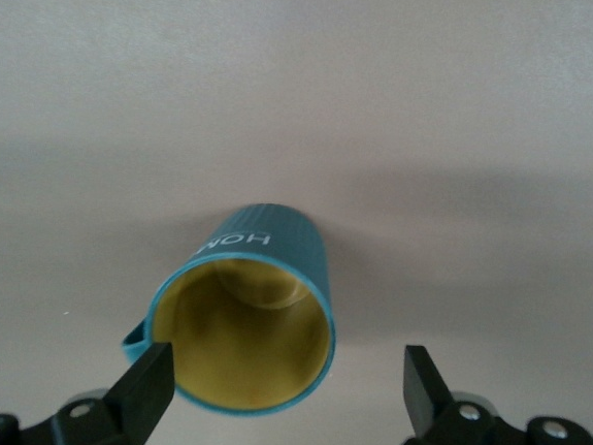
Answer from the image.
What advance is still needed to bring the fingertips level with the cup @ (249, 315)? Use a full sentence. In the pointing direction, the distance still to close between the jaws and the cup @ (249, 315) is 9.6 cm.
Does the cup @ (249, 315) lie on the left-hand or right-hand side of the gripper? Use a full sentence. Relative to the gripper, the cup @ (249, 315) is on the left.
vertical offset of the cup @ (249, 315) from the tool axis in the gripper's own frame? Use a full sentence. In the gripper frame, the vertical correction needed to align with the cup @ (249, 315) is 2.1 cm down.
